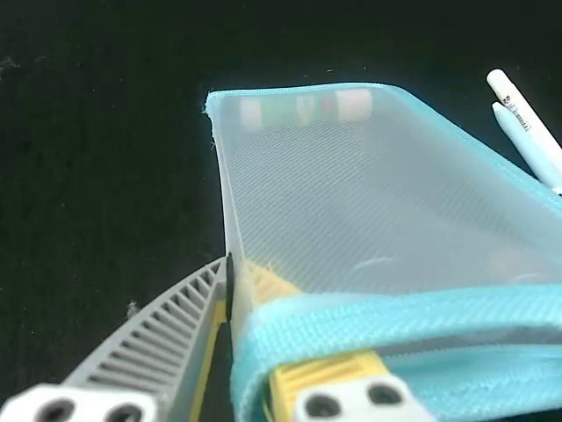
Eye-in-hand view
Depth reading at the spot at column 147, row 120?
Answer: 274 millimetres.
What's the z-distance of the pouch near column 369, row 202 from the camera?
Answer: 222 millimetres.
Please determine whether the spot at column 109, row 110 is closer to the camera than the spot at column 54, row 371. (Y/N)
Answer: N.
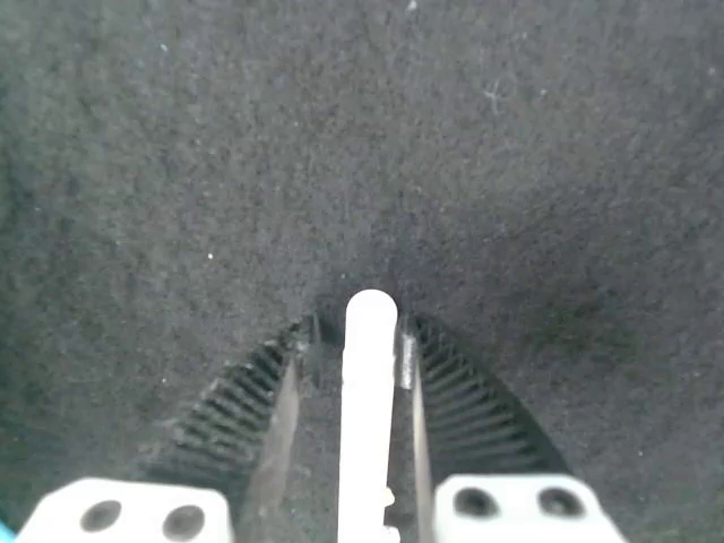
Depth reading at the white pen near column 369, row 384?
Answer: 120 millimetres.
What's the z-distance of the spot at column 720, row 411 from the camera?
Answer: 129 millimetres.
